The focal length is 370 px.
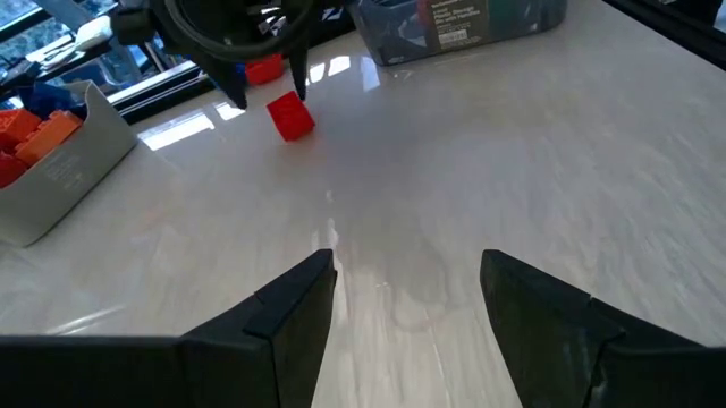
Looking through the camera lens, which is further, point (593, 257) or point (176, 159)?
point (176, 159)

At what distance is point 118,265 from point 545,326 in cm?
33.9

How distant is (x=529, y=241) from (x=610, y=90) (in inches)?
5.18

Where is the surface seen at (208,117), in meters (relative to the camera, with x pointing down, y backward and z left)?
(-0.109, -0.438, 0.189)

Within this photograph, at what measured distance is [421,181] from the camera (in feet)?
0.809

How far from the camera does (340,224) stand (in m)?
0.248

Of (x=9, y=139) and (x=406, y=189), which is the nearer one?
(x=406, y=189)

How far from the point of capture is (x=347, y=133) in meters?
0.314

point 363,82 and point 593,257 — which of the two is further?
point 363,82

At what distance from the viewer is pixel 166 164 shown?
1.303 feet

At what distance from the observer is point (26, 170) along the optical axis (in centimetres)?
37.1

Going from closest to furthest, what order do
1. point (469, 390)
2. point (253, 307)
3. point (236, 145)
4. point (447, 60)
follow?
point (253, 307) < point (469, 390) < point (447, 60) < point (236, 145)

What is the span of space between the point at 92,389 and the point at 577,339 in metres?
0.069

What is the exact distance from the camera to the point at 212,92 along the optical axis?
1.588 ft

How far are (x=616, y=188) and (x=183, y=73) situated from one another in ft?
1.783

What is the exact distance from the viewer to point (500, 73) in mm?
294

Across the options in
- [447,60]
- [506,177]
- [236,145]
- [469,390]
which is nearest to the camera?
[469,390]

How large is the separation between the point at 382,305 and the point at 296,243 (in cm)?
8.3

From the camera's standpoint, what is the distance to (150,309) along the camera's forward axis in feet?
0.852

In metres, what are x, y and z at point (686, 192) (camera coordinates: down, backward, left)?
(-0.008, -0.179, -0.158)

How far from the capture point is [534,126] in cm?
24.3

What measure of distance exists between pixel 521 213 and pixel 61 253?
0.412m

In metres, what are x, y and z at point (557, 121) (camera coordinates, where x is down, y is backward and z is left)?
(-0.056, -0.239, -0.125)
